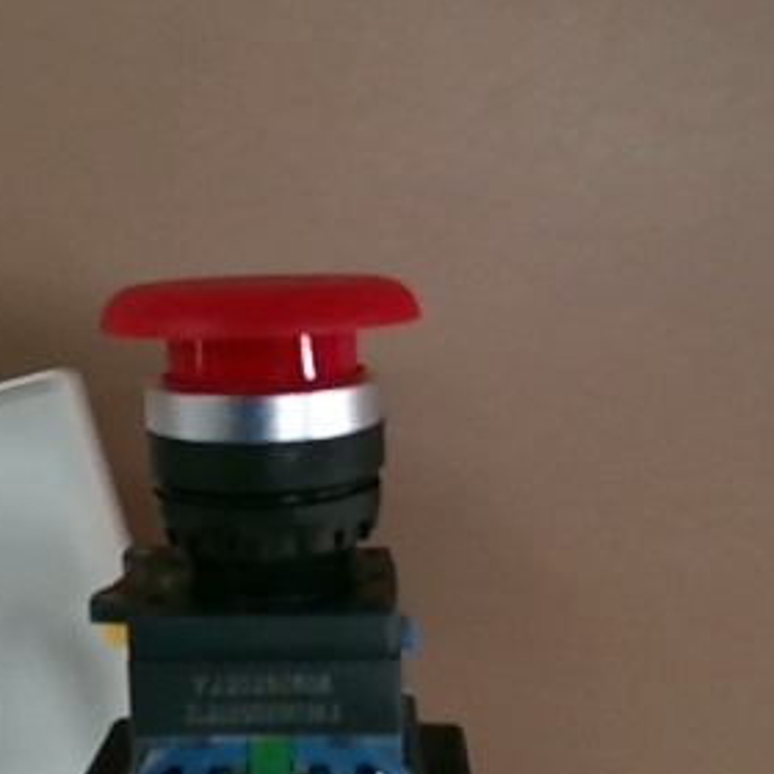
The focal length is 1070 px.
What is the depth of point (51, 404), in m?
0.29
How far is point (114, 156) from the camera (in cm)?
42.5
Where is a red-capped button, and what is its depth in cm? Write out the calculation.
Position in the image: (241, 333)
Edge pixels: (260, 279), (263, 392)
Size in pixels = √((263 - 260)² + (392 - 279)²) = 113 px
Real size ≈ 1.3 cm
Distance from the camera = focal length × real size / size in pixels = 1070 × 1.3 / 113 = 12.3 cm
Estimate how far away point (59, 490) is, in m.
0.29
